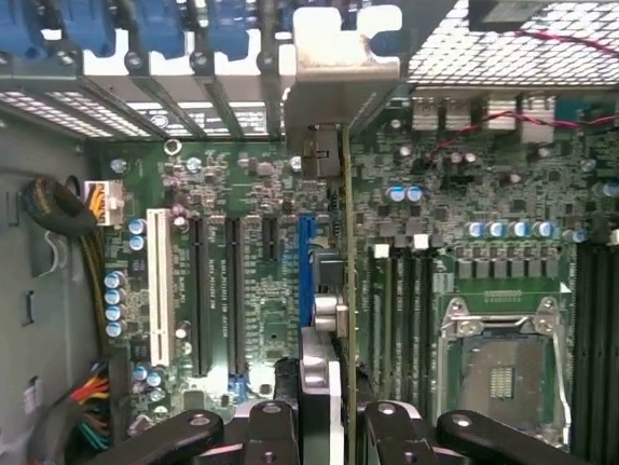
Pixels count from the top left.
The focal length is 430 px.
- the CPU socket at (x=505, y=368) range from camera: 25.2 cm.
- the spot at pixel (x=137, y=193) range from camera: 23.6 cm.
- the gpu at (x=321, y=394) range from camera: 11.5 cm.
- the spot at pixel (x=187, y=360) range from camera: 23.9 cm.
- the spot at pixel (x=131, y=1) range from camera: 11.9 cm.
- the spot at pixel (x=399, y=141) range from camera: 24.4 cm.
